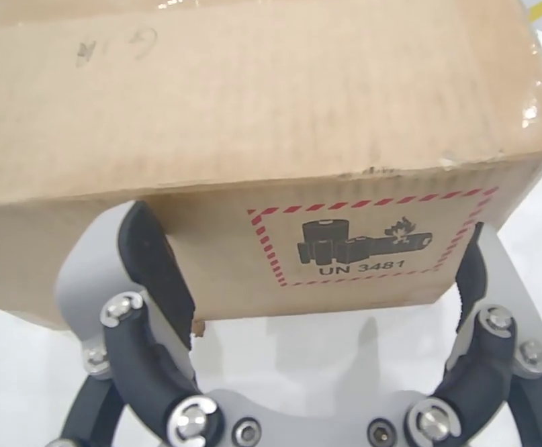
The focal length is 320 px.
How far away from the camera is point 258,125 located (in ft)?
0.351

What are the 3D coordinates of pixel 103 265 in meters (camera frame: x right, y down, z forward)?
(-0.045, 0.011, 0.092)

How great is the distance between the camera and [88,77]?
120mm

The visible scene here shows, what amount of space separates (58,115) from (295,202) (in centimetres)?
8.8

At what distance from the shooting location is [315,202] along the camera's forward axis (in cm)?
11.2

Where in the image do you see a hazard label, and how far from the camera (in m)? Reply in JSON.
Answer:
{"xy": [367, 243], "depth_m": 0.144}

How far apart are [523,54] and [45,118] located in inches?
6.44

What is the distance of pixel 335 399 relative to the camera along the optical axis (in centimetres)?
21.4

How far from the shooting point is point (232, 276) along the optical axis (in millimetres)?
177

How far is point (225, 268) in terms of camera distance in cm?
16.7

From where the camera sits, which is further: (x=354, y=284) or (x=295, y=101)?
(x=354, y=284)

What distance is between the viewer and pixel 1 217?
12.3 centimetres

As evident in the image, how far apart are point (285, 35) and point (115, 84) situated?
0.206 ft

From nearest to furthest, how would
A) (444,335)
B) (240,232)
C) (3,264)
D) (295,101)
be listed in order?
(295,101)
(240,232)
(3,264)
(444,335)

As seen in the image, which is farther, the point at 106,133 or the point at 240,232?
the point at 240,232

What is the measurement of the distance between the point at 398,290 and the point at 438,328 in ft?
0.175

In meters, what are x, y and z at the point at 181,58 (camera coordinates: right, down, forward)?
(-0.032, -0.059, 0.115)

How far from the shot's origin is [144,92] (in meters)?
0.114
